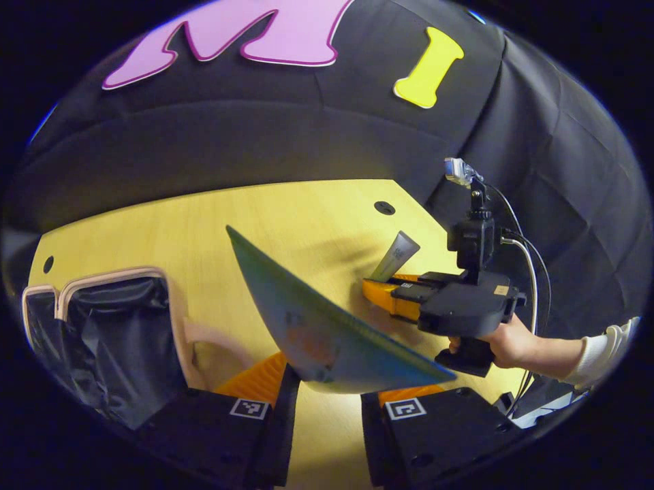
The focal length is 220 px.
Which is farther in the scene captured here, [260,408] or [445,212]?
[445,212]

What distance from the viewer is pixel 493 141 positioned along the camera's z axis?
46.4cm

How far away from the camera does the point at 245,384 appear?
0.081m

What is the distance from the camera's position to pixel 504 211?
1.813 ft

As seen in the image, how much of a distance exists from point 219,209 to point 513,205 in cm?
84.8

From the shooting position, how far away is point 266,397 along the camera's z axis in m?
0.071

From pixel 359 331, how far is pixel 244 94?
0.383 m

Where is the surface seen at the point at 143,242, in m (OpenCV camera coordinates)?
(-0.346, -0.007, 0.304)

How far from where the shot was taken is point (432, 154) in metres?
0.537

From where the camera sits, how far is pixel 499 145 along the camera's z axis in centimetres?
45.8

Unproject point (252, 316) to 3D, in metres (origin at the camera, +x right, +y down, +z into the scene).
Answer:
(-0.107, 0.115, 0.284)

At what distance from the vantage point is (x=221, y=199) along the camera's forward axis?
16.50 inches

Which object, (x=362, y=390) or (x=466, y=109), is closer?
(x=362, y=390)

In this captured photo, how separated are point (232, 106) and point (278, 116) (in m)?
0.087

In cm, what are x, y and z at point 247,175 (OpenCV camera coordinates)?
(-16.8, -16.8, 41.8)

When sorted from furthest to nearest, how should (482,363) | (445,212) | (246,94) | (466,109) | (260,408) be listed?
1. (445,212)
2. (466,109)
3. (246,94)
4. (482,363)
5. (260,408)

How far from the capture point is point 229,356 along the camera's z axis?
231mm

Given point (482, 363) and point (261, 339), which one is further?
point (261, 339)

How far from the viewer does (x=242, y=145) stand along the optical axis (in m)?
0.344

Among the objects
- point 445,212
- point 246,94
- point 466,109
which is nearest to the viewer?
point 246,94

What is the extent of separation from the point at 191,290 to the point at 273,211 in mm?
239

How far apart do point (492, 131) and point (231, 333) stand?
87.6 centimetres

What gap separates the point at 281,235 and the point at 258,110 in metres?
0.265
